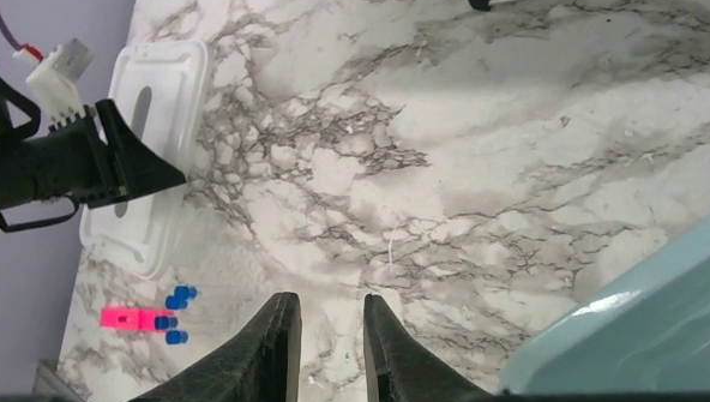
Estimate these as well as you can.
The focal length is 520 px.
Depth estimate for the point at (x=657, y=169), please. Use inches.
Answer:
Depth: 12.2 inches.
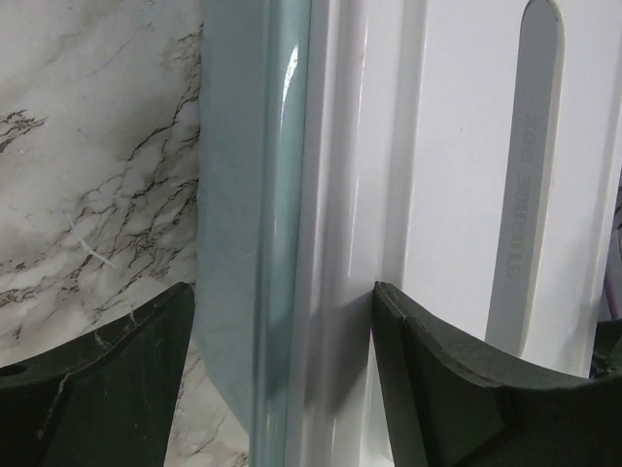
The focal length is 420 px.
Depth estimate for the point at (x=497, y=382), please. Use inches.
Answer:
Depth: 2.4 inches.
